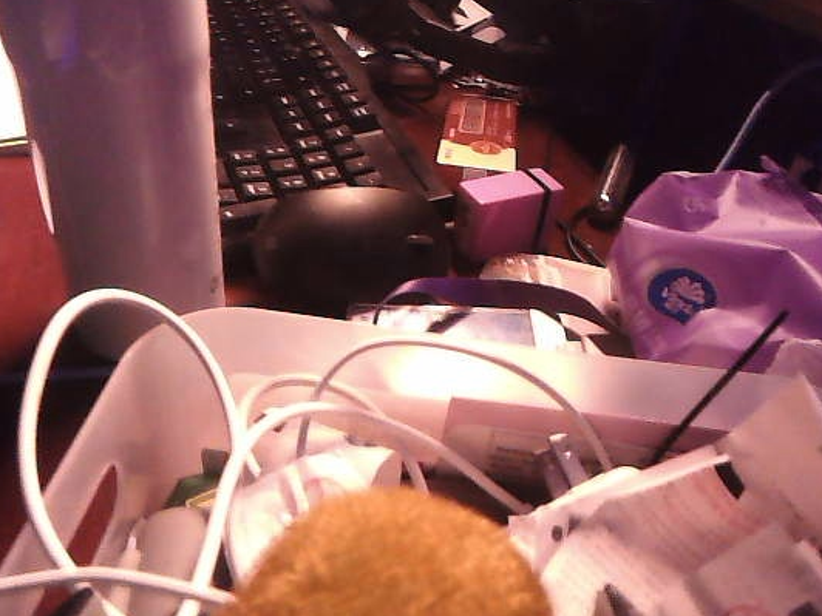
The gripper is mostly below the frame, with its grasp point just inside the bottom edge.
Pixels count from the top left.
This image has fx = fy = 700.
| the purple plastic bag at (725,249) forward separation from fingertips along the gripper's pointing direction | 195 mm |
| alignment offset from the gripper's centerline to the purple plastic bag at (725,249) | right: 127 mm; down: 40 mm |
